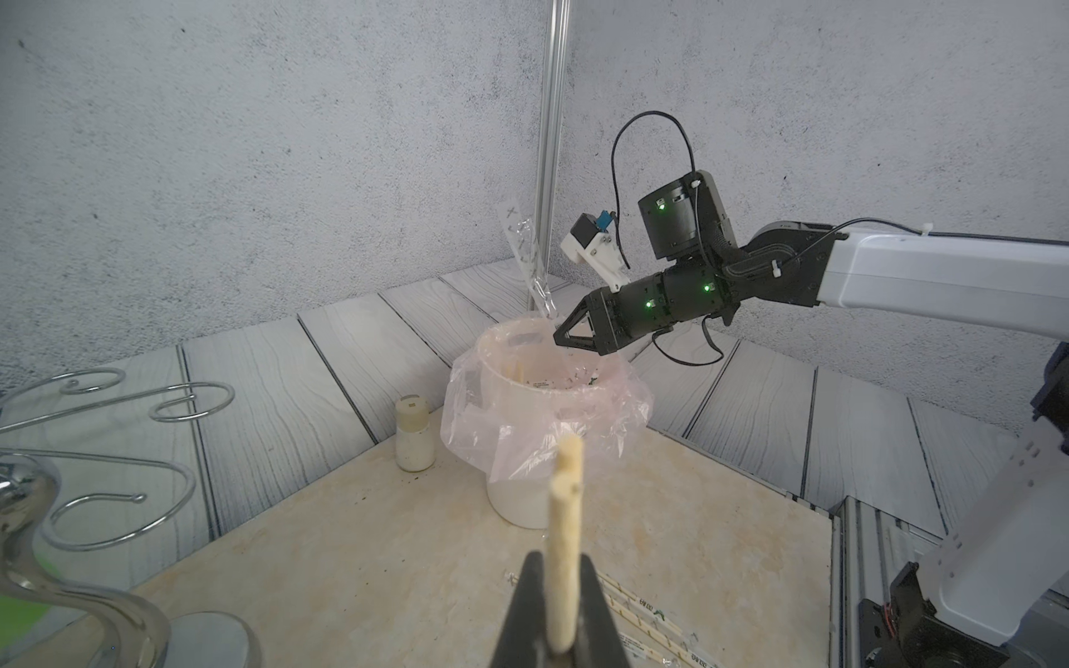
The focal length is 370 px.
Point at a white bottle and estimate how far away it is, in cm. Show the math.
Pixel: (413, 441)
Endpoints: (412, 394), (416, 471)
Apparent size = √((416 - 412)² + (471 - 394)²) = 77 px
Physical size ≈ 12.0 cm
Depth = focal length × physical size / apparent size = 370 × 12.0 / 77 = 57.7 cm
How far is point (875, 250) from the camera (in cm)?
28.4
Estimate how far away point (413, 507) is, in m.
0.553
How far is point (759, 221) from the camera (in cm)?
61.4
